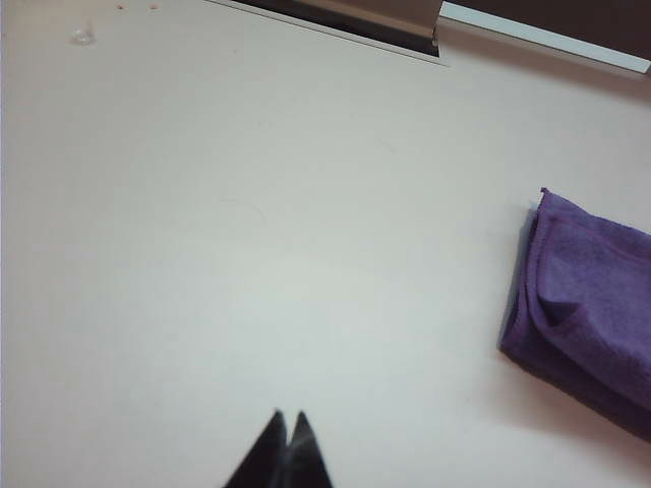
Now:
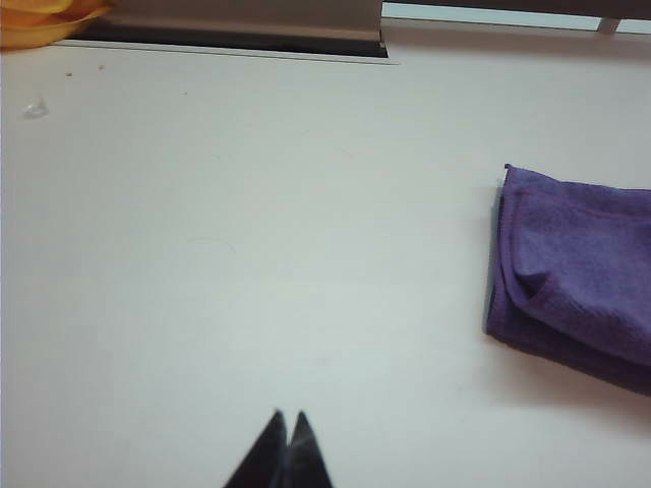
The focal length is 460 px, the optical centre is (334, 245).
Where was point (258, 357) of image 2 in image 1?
[276, 329]
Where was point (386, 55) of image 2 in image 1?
[437, 54]
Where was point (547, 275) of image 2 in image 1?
[576, 306]
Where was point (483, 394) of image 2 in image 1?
[489, 409]
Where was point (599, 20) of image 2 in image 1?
[648, 64]
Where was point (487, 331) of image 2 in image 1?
[501, 349]
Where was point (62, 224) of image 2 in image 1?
[97, 157]
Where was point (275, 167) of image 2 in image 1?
[314, 144]
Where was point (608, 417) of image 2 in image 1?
[605, 454]
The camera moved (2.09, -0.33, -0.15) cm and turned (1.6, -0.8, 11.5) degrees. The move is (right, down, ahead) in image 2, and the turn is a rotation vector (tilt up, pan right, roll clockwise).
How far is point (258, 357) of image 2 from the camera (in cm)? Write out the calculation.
Same point in image 1: (276, 329)
Lens distortion: small
Corrected for the turn = (276, 329) rotated by (-1.6, 0.8, -11.5) degrees = (301, 351)
Disparity in x = 301 - 258 = 43 px
Pixels from centre = 301 - 334 = -33 px
Depth = (focal length * move right - pixels from centre * move ahead) / disparity = (460 * 2.09 - (-33) * (-0.15)) / 43 = (961.4 - 4.95) / 43 = 956.45 / 43 = 22.2 cm
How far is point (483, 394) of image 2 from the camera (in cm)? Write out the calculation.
Same point in image 1: (489, 409)
Lens distortion: small
Corrected for the turn = (489, 409) rotated by (-1.6, 0.8, -11.5) degrees = (529, 389)
Disparity in x = 529 - 483 = 46 px
Pixels from centre = 529 - 334 = 195 px
Depth = (focal length * move right - pixels from centre * move ahead) / disparity = (460 * 2.09 - 195 * (-0.15)) / 46 = (961.4 - (-29.25)) / 46 = 990.65 / 46 = 21.5 cm
